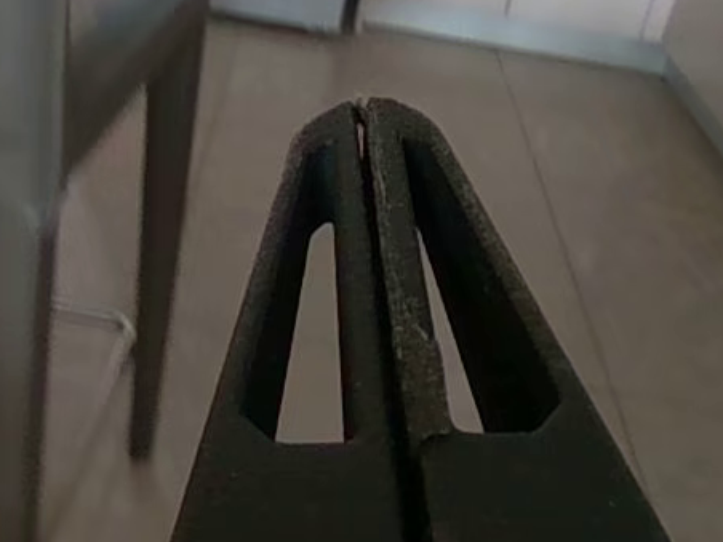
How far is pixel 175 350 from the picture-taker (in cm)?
131.0

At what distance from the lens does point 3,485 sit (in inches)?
23.47

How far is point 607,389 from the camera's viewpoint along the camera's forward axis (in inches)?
56.20

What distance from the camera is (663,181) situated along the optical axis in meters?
2.007

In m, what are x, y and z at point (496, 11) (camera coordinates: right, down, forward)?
(0.321, -0.615, 2.404)

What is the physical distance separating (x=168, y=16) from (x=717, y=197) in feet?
5.042

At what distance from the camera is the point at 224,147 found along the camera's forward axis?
179.3 centimetres

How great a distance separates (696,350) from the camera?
5.074 ft

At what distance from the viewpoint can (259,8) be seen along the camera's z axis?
2.310 metres

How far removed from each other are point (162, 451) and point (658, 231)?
1045mm

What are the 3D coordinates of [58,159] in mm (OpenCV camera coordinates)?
(-151, -56, 500)

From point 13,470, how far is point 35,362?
7.3 centimetres

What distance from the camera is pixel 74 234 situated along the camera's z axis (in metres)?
1.487

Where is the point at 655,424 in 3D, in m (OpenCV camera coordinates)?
(0.379, 0.195, 1.383)

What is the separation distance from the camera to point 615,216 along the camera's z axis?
6.061ft
